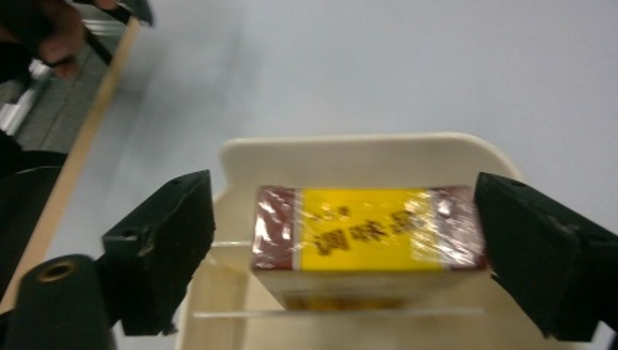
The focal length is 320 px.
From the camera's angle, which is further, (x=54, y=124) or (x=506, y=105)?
(x=54, y=124)

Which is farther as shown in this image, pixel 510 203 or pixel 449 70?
pixel 449 70

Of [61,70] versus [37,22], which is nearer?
[37,22]

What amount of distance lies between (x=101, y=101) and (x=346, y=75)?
0.694 ft

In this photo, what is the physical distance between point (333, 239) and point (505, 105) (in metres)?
0.242

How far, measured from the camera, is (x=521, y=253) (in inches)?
2.89

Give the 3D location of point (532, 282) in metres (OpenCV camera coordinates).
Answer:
(0.050, 0.024, 0.070)

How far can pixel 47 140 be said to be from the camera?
103.9 cm

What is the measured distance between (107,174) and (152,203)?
20.0 centimetres

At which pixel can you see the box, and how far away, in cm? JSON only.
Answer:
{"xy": [369, 236], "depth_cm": 8.1}

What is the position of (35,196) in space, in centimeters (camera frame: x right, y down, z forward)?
(-25.5, 2.0, 29.4)

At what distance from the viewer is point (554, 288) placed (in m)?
0.065

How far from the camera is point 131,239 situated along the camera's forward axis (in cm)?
6.1

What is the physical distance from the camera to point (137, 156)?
243 mm

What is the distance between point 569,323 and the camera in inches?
2.54

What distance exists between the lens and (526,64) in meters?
0.272

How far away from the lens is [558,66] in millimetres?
271

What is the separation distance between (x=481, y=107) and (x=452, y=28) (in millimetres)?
92
